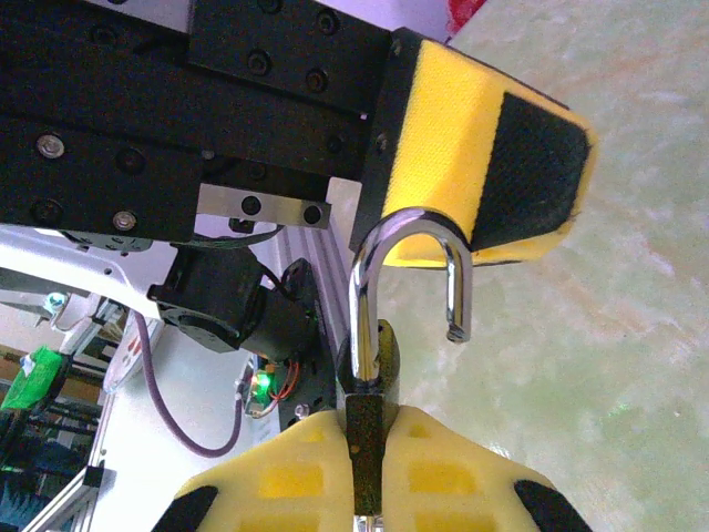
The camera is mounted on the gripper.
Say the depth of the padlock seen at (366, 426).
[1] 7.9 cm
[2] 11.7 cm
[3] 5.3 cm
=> [1] 7.9 cm
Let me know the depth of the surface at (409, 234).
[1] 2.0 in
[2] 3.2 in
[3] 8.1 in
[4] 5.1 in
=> [2] 3.2 in
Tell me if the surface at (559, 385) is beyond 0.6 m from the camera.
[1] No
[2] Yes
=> [1] No
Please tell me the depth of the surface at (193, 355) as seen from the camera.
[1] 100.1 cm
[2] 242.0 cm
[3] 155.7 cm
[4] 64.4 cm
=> [4] 64.4 cm
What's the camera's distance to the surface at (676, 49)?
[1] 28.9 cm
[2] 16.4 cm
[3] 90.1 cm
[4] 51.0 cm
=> [1] 28.9 cm
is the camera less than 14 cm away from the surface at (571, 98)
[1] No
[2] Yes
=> [1] No
